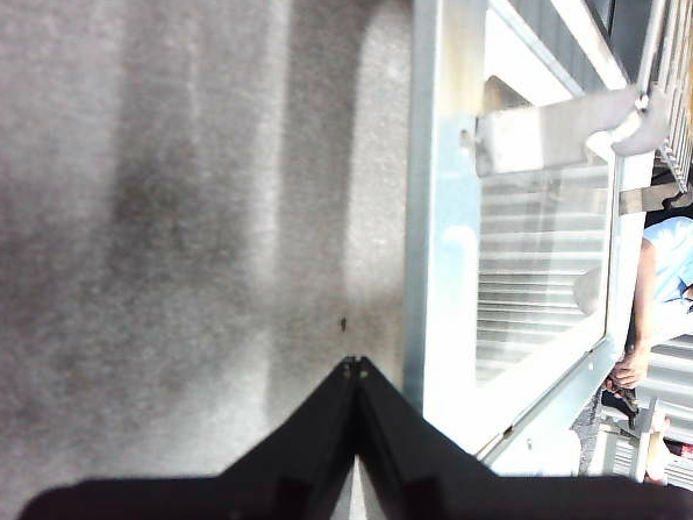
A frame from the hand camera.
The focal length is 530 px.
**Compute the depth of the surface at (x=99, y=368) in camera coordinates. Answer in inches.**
Approximately 4.2 inches

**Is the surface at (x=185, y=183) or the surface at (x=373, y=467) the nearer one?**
The surface at (x=373, y=467)

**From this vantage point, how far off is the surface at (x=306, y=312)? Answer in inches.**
Approximately 6.4 inches

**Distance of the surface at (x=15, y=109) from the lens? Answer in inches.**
Approximately 3.5 inches

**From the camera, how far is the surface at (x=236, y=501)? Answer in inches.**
Approximately 2.1 inches

